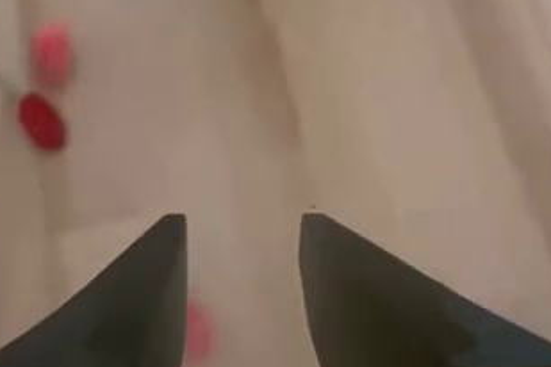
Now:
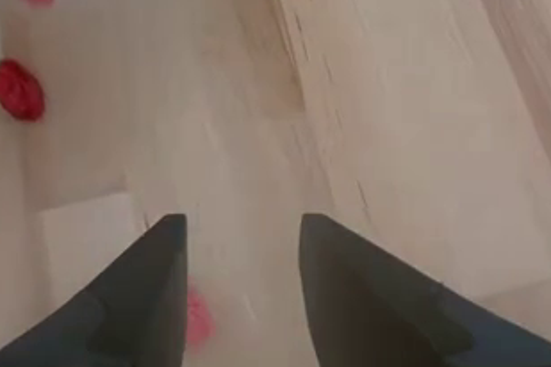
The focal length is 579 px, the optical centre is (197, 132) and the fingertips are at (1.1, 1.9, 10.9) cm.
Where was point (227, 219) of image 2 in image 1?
[229, 236]
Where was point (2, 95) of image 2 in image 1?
[28, 125]
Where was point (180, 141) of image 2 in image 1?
[189, 168]
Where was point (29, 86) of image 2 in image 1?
[52, 118]
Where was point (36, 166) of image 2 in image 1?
[58, 192]
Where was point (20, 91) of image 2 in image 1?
[44, 122]
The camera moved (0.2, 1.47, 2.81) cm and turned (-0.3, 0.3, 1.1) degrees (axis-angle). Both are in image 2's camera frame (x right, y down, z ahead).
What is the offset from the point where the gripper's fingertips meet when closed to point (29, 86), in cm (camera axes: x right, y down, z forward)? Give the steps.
Same point in image 1: (52, 118)
Lens distortion: small
Corrected for the turn = (52, 118) rotated by (0.3, -0.3, -1.1) degrees = (48, 118)
Shift in y = 118 − 86 = 32 px
Pixels from centre = 118 − 132 = -14 px
Depth = (focal length × move down − pixels from centre × move ahead) ÷ shift = (579 × 1.47 − (-14) × 2.81) ÷ 32 = (851.13 − (-39.34)) ÷ 32 = 890.47 ÷ 32 = 27.8 cm
Right of the camera = (x − centre x) × depth ÷ focal length = (29 − 197) × 27.8 ÷ 579 = -8.1 cm
Down from the camera = (y − centre y) × depth ÷ focal length = (86 − 132) × 27.8 ÷ 579 = -2.2 cm
Offset = (right, down, depth) − fingertips = (-8.1, -2.2, 27.8) − (1.1, 1.9, 10.9) = (-9.2, -4.1, 16.9) cm
Between the fingers? no
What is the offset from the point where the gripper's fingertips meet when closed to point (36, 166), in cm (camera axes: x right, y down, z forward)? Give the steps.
Same point in image 1: (58, 192)
Lens distortion: small
Corrected for the turn = (58, 192) rotated by (0.3, -0.3, -1.1) degrees = (56, 192)
Shift in y = 192 − 166 = 26 px
Pixels from centre = 192 − 132 = 60 px
Depth = (focal length × move down − pixels from centre × move ahead) ÷ shift = (579 × 1.47 − 60 × 2.81) ÷ 26 = (851.13 − 168.6) ÷ 26 = 682.53 ÷ 26 = 26.3 cm
Right of the camera = (x − centre x) × depth ÷ focal length = (36 − 197) × 26.3 ÷ 579 = -7.3 cm
Down from the camera = (y − centre y) × depth ÷ focal length = (166 − 132) × 26.3 ÷ 579 = 1.5 cm
Offset = (right, down, depth) − fingertips = (-7.3, 1.5, 26.3) − (1.1, 1.9, 10.9) = (-8.4, -0.4, 15.4) cm
Between the fingers? no
